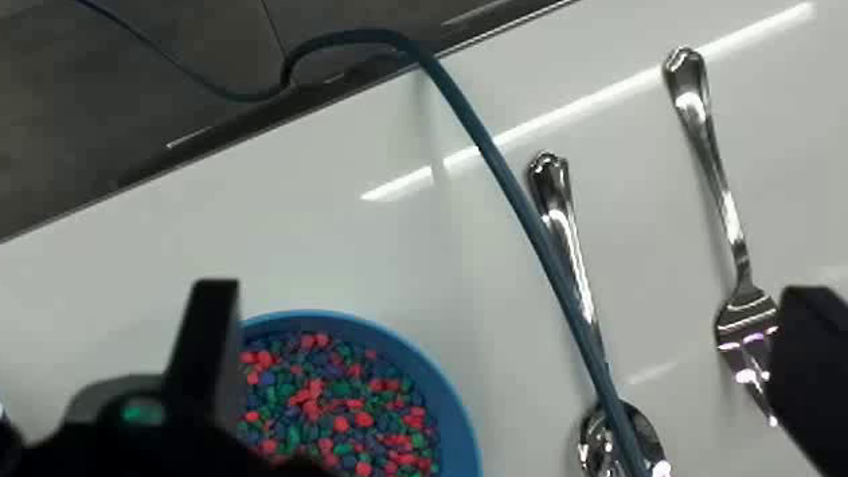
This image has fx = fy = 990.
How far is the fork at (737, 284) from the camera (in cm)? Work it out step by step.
Physical size ≈ 21.5 cm
Edges: (691, 48), (764, 416)
Size in pixels = √((764 − 691)² + (416 − 48)²) = 375 px
Depth = focal length × physical size / size in pixels = 990 × 21.5 / 375 = 56.8 cm
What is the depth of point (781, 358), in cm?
15.8
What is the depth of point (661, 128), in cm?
54.5
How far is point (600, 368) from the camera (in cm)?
45.4
